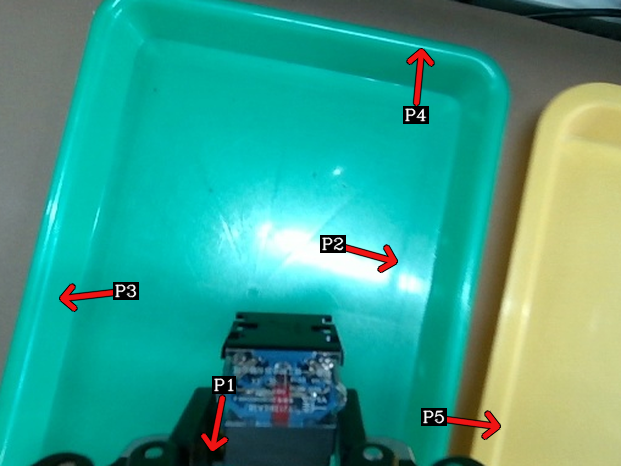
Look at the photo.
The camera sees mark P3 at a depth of 279 mm.
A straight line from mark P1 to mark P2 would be 174 mm long.
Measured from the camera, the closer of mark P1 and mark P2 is mark P1.
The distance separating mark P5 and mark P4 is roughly 218 mm.
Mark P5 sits 257 mm from the camera.
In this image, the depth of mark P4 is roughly 280 mm.
